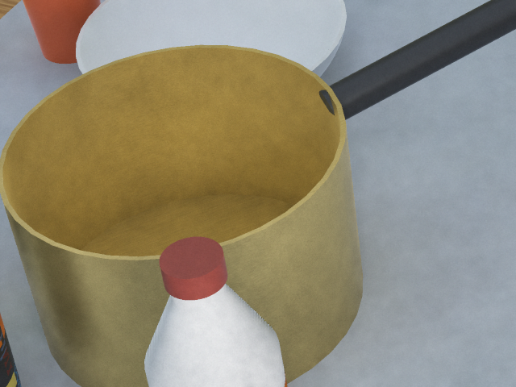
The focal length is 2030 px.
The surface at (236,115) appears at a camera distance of 4.1 feet.
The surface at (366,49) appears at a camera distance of 4.6 feet.
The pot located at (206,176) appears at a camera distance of 4.2 feet.
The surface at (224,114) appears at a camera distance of 4.1 feet.
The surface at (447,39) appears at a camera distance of 3.9 feet.
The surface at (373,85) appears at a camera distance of 3.8 feet.
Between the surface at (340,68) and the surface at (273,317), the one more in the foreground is the surface at (273,317).
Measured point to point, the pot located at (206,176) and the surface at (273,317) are 0.6 feet apart.
